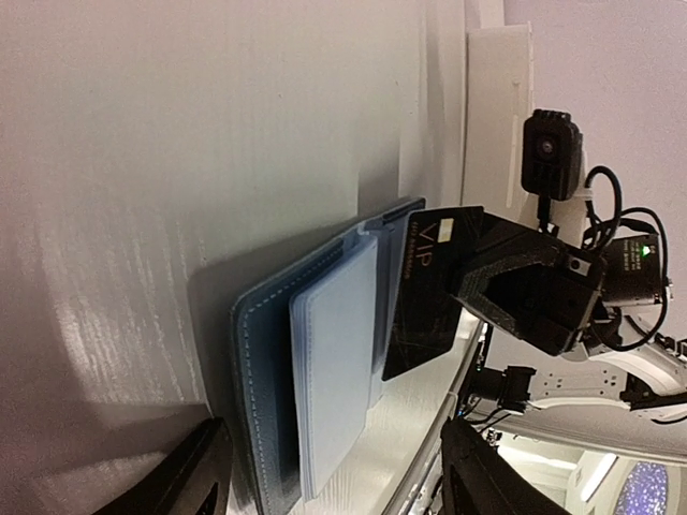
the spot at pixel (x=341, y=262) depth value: 12.1 cm.
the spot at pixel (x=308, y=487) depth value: 11.7 cm.
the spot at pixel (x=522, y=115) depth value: 28.3 cm.
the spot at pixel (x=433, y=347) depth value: 19.0 cm.
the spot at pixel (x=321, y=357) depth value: 11.0 cm.
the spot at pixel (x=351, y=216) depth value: 14.6 cm.
